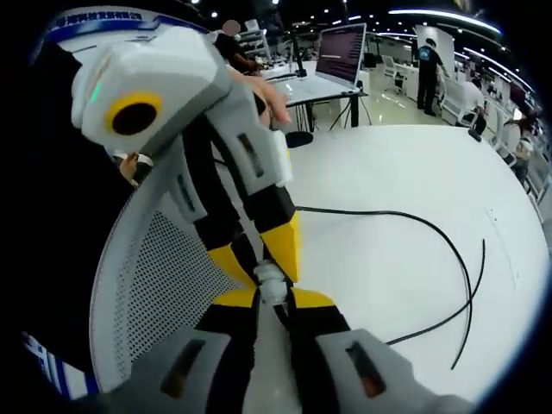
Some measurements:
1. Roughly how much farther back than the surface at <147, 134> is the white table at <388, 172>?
12.7 inches.
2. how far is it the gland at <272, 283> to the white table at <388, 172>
16.8 inches.
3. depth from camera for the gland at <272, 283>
4.3 inches.
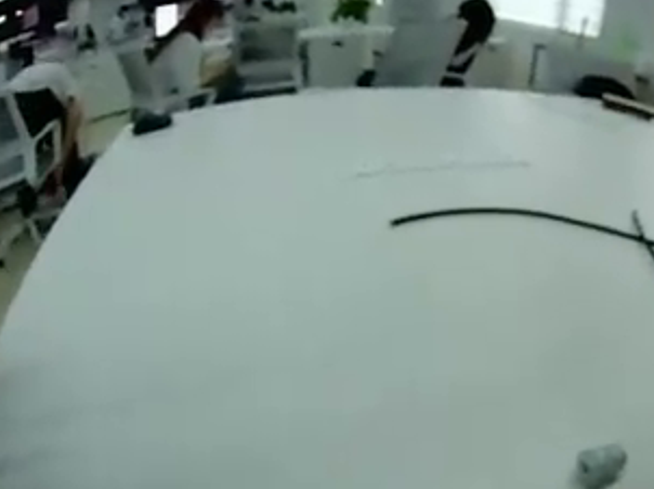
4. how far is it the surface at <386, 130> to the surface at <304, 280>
19.2 inches.
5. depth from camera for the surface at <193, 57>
91.5 inches.
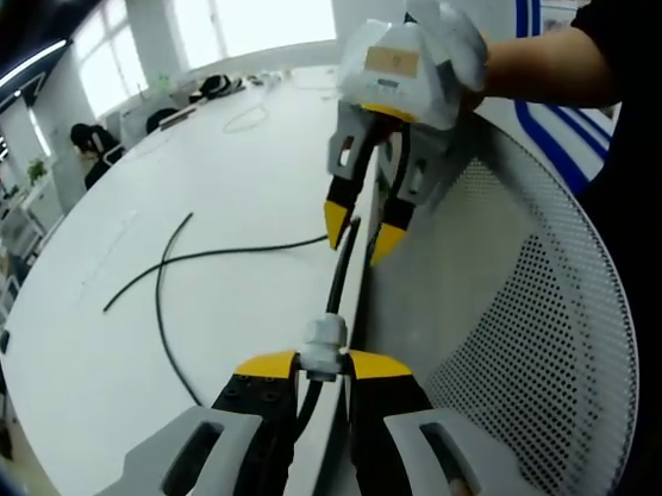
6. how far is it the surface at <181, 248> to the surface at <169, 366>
8.7 inches.
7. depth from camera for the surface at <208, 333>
11.6 inches.
